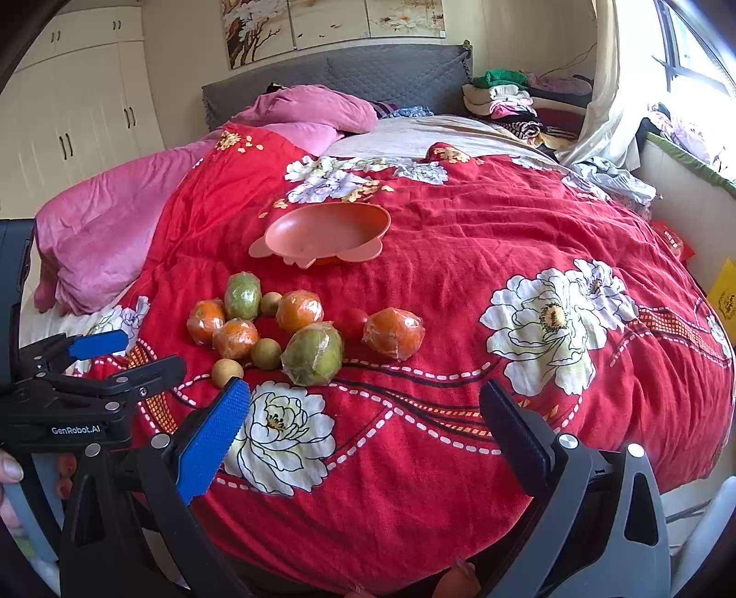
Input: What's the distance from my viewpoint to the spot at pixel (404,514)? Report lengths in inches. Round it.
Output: 5 inches.
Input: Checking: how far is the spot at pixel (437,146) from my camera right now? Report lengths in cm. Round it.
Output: 56 centimeters.
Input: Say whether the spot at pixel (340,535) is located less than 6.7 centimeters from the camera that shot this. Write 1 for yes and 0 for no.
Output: 0
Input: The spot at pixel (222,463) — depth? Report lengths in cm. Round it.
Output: 16 centimeters.
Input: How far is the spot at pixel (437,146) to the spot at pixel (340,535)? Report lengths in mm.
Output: 689 millimeters.
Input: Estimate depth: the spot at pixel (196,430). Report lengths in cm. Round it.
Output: 7 centimeters.
